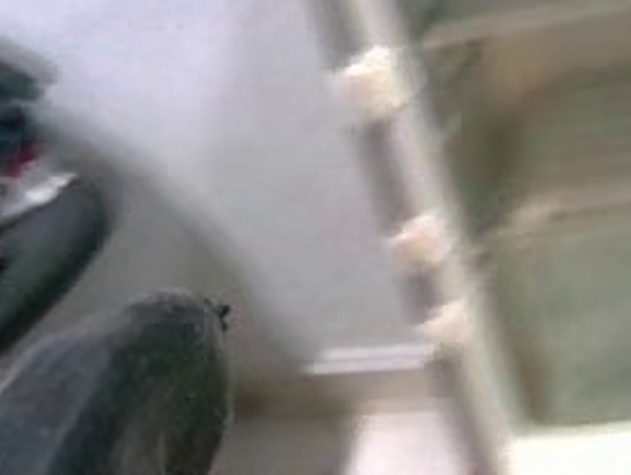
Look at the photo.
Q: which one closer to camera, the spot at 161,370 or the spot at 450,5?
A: The spot at 161,370
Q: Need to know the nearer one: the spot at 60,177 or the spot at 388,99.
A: The spot at 388,99
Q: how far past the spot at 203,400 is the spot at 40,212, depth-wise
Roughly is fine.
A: 973 mm
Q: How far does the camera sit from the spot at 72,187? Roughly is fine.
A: 1114 mm
